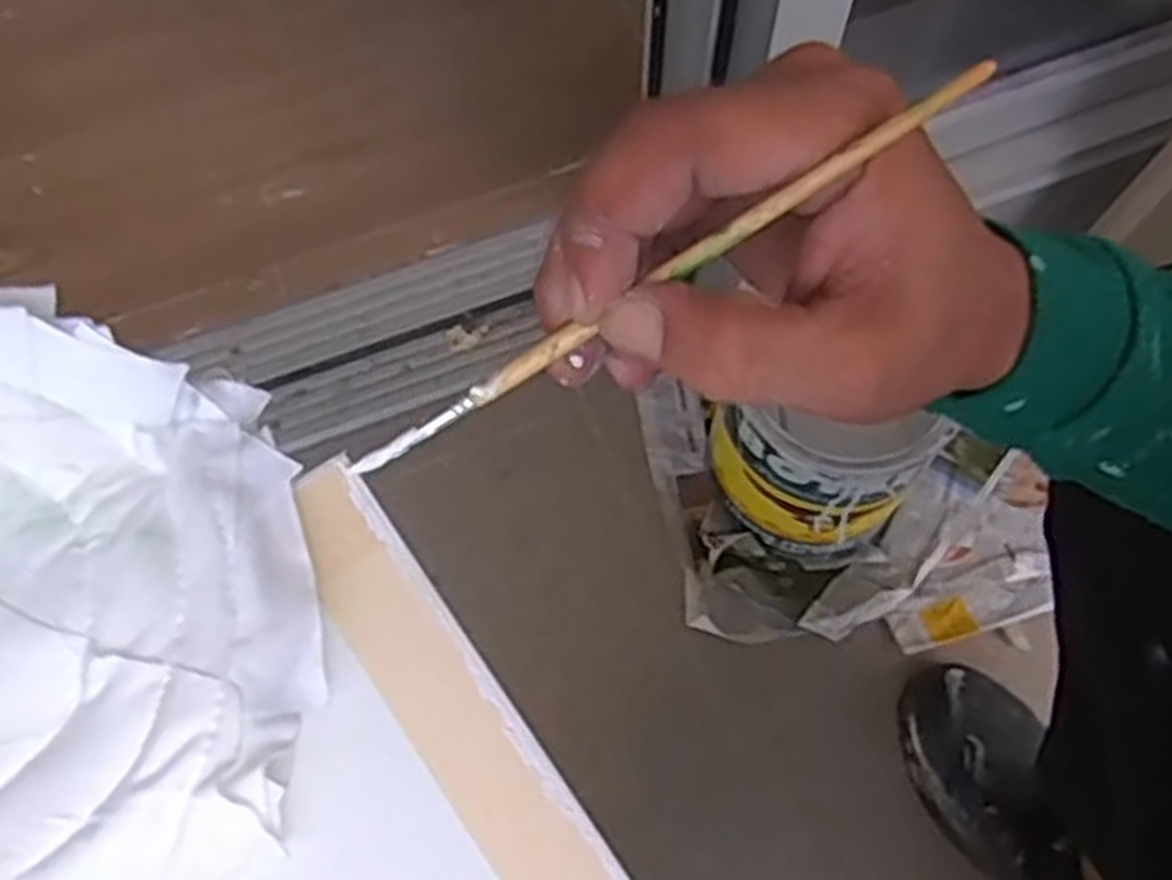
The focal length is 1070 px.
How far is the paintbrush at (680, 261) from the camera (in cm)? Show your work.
Edges: (359, 472), (994, 65)
Real size parallel to the image plane ≈ 17.5 cm
Size in the image = √((994 − 359)² + (472 − 65)²) = 754 px
Depth = focal length × real size / size in the image = 1070 × 17.5 / 754 = 24.8 cm
